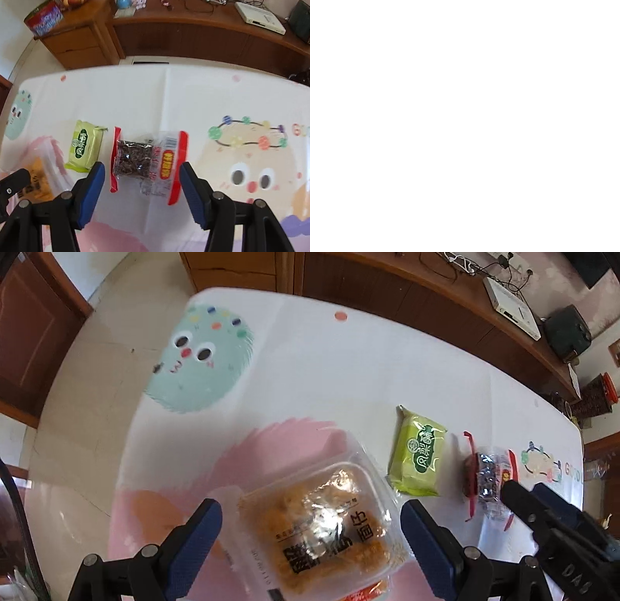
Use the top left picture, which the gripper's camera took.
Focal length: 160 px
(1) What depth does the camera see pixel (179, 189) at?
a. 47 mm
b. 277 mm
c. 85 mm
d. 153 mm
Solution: d
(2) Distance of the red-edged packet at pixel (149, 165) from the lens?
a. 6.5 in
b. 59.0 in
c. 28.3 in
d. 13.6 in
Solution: a
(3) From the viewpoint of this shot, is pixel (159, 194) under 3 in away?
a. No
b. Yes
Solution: a
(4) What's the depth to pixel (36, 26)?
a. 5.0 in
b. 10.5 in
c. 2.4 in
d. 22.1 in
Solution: d
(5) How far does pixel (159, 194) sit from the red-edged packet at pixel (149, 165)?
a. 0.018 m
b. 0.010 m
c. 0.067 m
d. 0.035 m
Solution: d
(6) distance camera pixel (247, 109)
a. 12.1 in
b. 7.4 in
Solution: b
